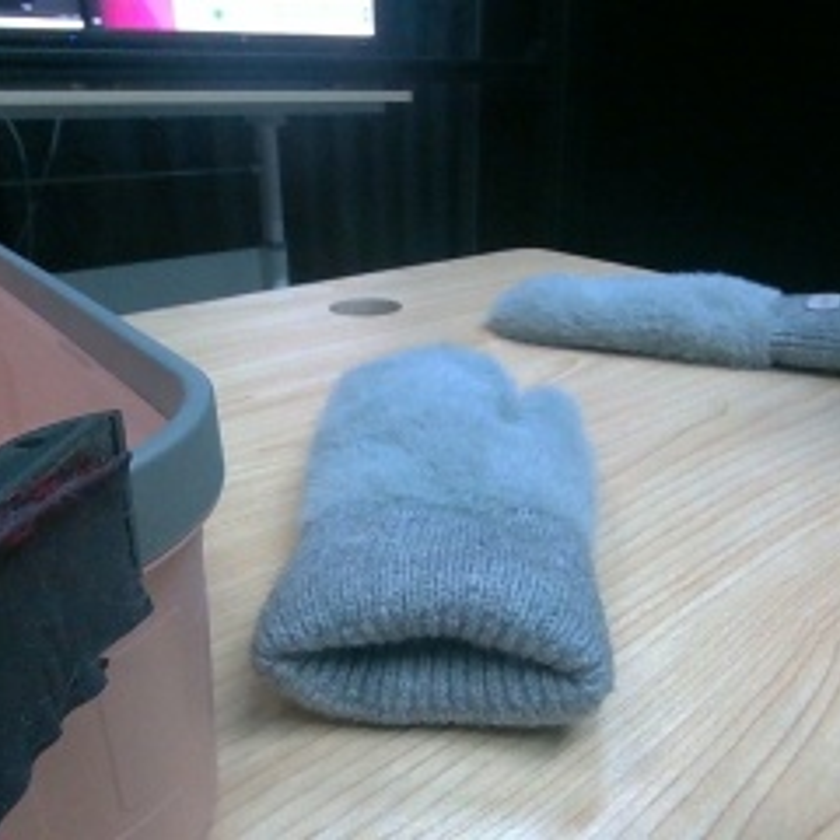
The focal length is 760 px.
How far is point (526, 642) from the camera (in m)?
0.159
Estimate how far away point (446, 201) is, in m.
2.510
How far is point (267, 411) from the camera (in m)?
0.351
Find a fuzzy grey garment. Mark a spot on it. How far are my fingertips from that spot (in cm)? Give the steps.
Where the fingertips would meet: pixel (496, 463), depth ≈ 11.2 cm
Fuzzy grey garment: pixel (428, 624), depth ≈ 16.2 cm
Forward = object depth − fingertip depth = 16.2 − 11.2 = 5.0 cm
Right of the fingertips ≈ -1.0 cm
Down from the fingertips ≈ 3.7 cm
Distance = √(forward² + right² + down²) = √(5.0² + (-1.0)² + 3.7²) = 6.3 cm
